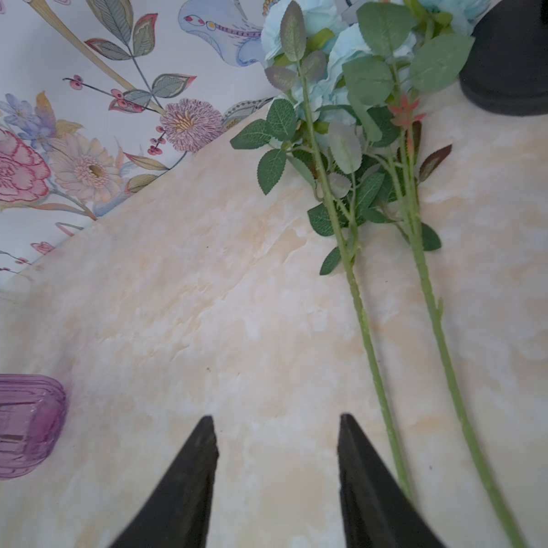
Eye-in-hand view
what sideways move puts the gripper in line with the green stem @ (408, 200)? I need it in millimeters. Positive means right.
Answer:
+91
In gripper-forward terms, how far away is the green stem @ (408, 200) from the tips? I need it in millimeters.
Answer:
147
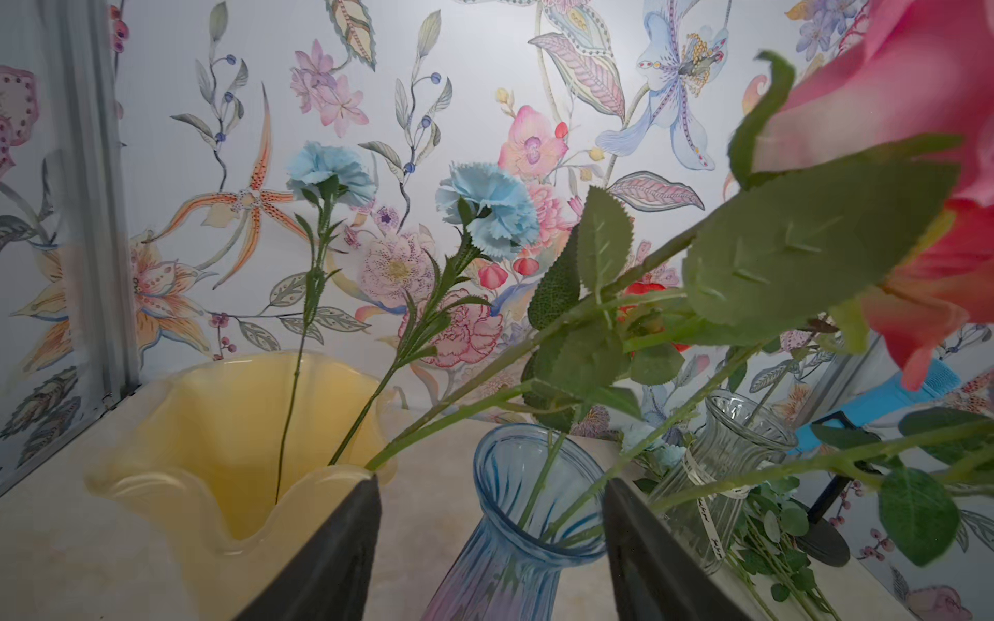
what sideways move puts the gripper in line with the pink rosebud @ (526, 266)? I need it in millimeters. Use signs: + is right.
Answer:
+51
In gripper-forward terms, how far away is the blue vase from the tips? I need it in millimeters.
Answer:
61
